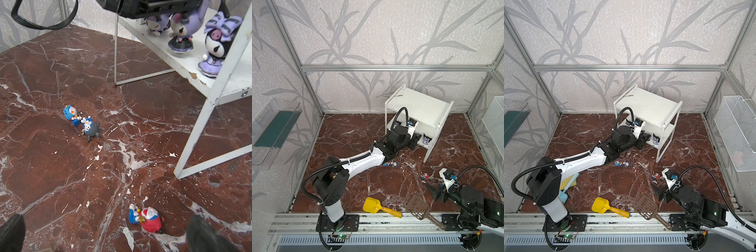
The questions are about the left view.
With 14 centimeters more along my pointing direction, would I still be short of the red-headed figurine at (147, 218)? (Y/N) N.
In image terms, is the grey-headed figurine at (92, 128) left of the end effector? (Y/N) Y.
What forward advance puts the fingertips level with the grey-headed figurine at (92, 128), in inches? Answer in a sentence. In the pointing direction, the distance still to close between the jaws and the grey-headed figurine at (92, 128) is 9.6 inches.
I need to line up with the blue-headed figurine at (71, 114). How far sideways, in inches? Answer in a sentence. The TCP must translate sideways to align with the blue-headed figurine at (71, 114), by 2.7 inches to the left.
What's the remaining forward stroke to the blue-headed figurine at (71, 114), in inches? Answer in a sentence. In the gripper's forward direction, the gap from the tips to the blue-headed figurine at (71, 114) measures 11.4 inches.
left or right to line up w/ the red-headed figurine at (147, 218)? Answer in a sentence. Relative to the gripper, the red-headed figurine at (147, 218) is on the right.
